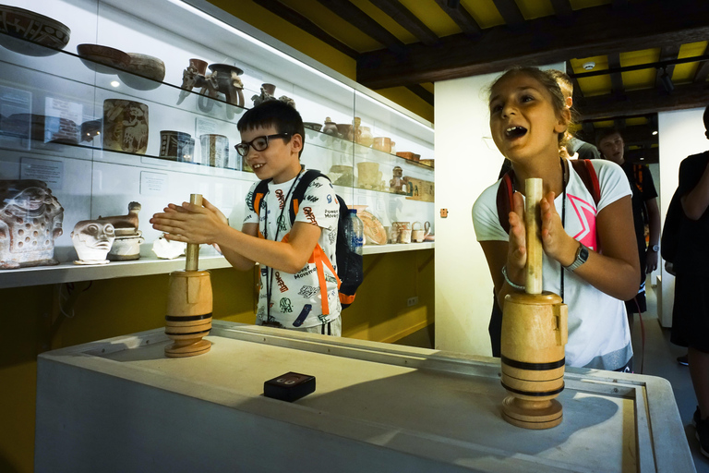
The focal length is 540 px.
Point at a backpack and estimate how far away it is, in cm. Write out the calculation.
Location: (342, 247)
Edge pixels: (269, 180), (355, 295)
Apparent size = sqrt((355 - 269)^2 + (295 - 180)^2) = 144 px
Real size: about 40.7 cm
Distance from the camera = focal length * real size / apparent size = 540 * 40.7 / 144 = 152.6 cm
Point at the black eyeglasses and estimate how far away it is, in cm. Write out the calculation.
Location: (258, 143)
Edge pixels: (236, 151), (289, 133)
Apparent size = sqrt((289 - 236)^2 + (151 - 133)^2) = 56 px
Real size: about 13.4 cm
Distance from the camera = focal length * real size / apparent size = 540 * 13.4 / 56 = 129.2 cm
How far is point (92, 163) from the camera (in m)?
1.417
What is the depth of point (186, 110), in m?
1.680
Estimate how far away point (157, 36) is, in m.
1.687
